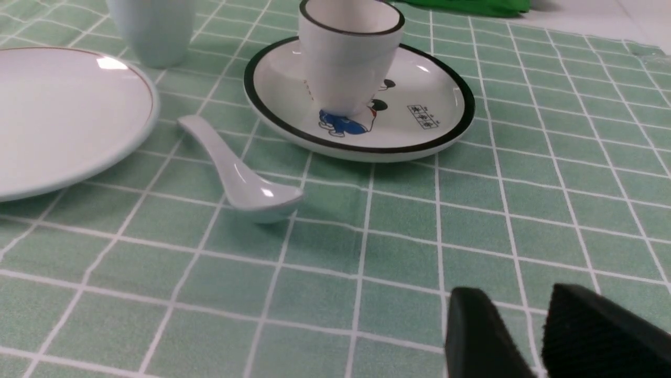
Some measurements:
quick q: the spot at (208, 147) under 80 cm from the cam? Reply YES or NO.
YES
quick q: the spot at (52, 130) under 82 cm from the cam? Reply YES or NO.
YES
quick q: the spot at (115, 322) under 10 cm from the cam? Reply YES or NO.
NO
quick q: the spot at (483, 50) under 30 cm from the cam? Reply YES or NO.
NO
